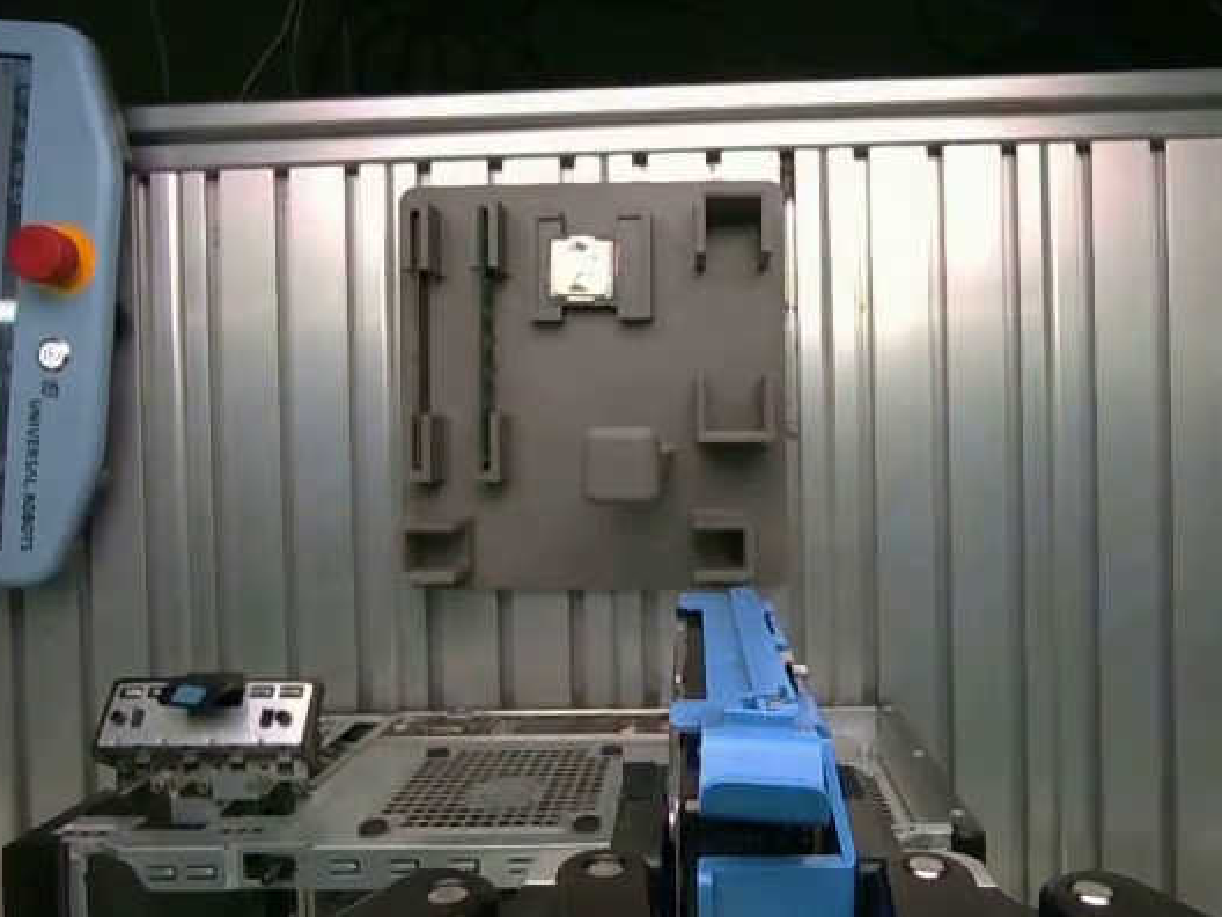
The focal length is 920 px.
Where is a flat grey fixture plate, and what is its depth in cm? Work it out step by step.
Pixel: (595, 387)
Opposite edges: (591, 183), (597, 588)
Size in pixels = sqrt((597 - 591)^2 + (588 - 183)^2) = 405 px
True size ≈ 21.6 cm
Depth = focal length * true size / size in pixels = 920 * 21.6 / 405 = 49.1 cm
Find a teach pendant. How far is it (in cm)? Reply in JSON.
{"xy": [17, 306], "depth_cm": 46.9}
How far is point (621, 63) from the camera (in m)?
1.317
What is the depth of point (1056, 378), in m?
0.488
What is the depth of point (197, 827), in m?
0.352
